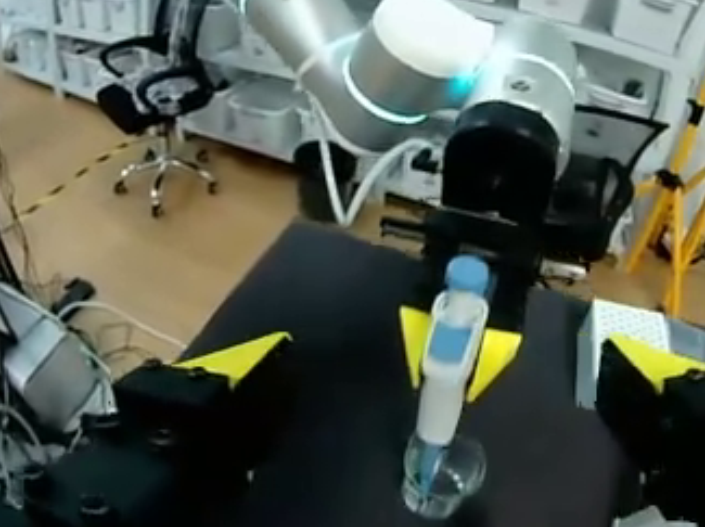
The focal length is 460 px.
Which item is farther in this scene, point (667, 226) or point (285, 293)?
point (667, 226)

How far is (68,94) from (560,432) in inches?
143.53

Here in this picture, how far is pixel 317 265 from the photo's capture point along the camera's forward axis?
0.640 metres

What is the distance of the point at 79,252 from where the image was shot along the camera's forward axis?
168.2 cm

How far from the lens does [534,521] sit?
0.370 meters

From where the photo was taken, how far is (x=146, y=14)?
1.975 m

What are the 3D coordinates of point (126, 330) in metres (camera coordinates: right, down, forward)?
(-0.782, 0.256, 1.436)

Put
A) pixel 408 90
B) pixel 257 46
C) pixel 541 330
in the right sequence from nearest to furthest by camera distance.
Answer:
1. pixel 408 90
2. pixel 541 330
3. pixel 257 46

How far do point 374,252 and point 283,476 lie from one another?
1.168 feet

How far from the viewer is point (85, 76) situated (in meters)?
2.533

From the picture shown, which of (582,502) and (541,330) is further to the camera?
(541,330)

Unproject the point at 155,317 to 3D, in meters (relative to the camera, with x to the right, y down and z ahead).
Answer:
(-0.693, 0.209, 1.494)

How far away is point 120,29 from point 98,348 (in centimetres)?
178.7

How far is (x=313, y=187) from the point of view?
1836mm

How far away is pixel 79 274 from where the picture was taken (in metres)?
1.594

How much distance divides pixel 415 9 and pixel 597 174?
1289 mm

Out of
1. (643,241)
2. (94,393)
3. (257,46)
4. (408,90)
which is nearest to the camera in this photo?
(408,90)

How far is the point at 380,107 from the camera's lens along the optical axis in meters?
0.396

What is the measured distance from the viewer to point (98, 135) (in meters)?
2.392

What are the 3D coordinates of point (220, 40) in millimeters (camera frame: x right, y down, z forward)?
(-668, -1002, 1915)

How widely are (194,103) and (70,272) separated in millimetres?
859

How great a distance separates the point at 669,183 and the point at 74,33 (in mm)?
3353
